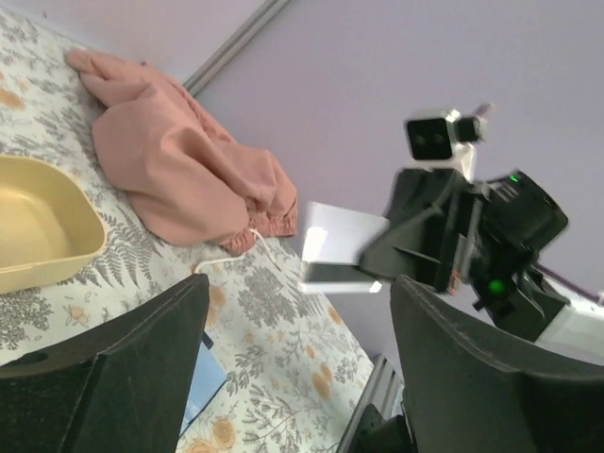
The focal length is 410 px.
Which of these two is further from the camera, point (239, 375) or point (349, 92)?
point (349, 92)

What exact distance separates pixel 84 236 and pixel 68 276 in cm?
4.6

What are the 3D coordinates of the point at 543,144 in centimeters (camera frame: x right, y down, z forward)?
(43.5, -14.7, 72.5)

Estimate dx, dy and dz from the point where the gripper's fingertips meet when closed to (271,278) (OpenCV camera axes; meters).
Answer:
(-0.049, 0.065, 0.513)

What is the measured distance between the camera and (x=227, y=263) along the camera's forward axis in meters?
0.578

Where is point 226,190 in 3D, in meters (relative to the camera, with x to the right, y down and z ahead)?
(-0.100, -0.048, 0.541)

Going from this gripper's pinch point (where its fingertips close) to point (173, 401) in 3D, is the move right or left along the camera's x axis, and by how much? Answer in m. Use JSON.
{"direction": "left", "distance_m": 0.035}

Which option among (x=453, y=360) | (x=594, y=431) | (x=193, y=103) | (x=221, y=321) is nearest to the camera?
(x=594, y=431)

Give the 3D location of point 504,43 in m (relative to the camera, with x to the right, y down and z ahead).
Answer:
(0.370, -0.334, 0.736)

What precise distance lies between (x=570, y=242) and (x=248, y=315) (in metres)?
0.584

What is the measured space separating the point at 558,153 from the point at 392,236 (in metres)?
0.599

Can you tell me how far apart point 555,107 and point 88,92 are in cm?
76.4

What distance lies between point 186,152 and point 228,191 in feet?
0.265

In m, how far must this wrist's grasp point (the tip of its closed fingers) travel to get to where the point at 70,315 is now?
0.260

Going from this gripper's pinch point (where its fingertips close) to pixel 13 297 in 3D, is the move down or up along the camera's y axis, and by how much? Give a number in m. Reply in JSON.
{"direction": "down", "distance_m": 0.032}

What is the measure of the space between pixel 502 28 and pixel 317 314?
0.619 metres

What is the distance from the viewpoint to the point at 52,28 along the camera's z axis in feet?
1.995

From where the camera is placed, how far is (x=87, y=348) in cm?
8.0

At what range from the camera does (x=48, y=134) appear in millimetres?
441

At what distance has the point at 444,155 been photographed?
1.163ft

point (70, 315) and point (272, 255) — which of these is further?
point (272, 255)

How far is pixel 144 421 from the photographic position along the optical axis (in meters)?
0.092

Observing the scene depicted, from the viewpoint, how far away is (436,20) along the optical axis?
0.773 metres

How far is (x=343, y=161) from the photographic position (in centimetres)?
84.4

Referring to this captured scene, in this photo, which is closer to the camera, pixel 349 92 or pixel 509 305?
pixel 509 305

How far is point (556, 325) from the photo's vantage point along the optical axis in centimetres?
40.3

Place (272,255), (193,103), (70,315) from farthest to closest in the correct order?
(193,103) → (272,255) → (70,315)
